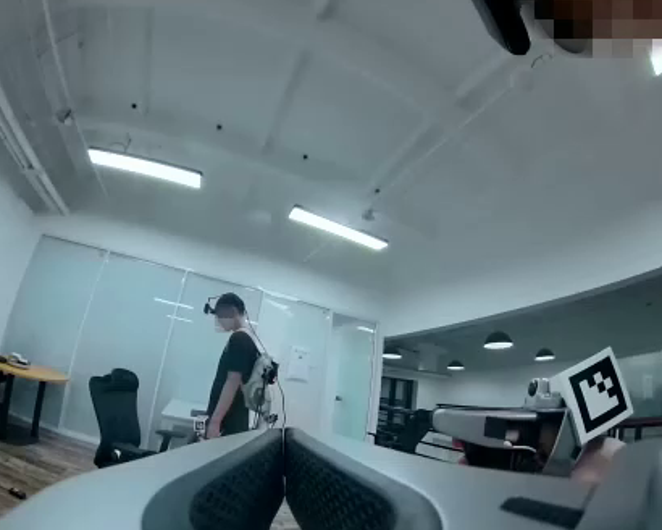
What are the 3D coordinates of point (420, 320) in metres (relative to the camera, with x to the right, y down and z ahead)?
(1.454, 0.854, 3.834)

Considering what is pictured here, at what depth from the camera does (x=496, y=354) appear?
14.838ft

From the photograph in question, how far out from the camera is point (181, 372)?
94.60 inches

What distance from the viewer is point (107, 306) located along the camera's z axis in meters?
2.207

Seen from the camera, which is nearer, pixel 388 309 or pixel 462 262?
pixel 462 262

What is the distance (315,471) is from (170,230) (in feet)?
12.456

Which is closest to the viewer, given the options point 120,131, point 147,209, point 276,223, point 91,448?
point 91,448

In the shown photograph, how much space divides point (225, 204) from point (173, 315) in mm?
1966

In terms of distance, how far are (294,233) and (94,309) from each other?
317.5cm

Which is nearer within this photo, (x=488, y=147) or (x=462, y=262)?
(x=488, y=147)

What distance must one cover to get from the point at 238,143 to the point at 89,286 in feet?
8.805

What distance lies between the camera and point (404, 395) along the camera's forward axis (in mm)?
5450

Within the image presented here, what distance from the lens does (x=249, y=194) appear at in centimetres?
356.9

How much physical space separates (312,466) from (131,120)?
12.832ft

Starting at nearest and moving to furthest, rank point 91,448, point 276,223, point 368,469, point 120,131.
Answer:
point 368,469, point 91,448, point 120,131, point 276,223

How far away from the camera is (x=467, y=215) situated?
3567 millimetres

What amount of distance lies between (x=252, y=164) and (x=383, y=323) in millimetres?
3447

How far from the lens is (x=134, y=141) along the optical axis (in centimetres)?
255.3

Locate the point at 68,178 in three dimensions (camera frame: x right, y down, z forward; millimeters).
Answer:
(-3641, -1478, 2275)

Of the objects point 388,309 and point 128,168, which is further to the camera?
point 388,309

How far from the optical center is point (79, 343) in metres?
1.845

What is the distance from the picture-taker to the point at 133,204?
113.44 inches

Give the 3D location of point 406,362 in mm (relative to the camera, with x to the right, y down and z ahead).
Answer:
(1951, 2380, 5815)
